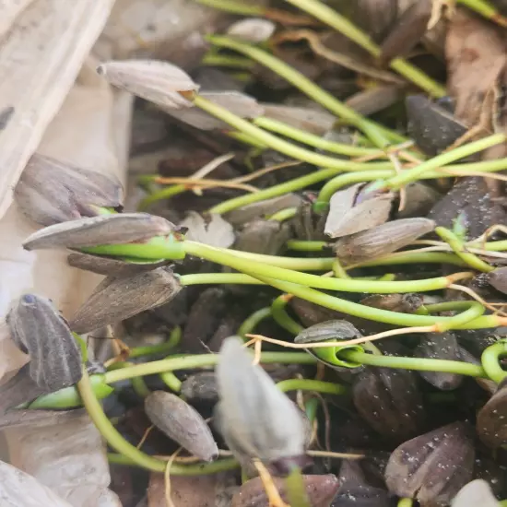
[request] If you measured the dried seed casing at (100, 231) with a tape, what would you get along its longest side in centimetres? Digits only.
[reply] 1.2
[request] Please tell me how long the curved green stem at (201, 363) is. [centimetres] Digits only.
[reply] 1.8
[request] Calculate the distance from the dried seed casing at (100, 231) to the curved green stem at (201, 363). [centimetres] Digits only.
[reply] 1.5
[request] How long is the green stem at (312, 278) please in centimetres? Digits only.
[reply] 2.1
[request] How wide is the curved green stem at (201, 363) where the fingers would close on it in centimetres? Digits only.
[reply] 0.1
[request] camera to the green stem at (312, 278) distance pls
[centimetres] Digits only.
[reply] 7.9
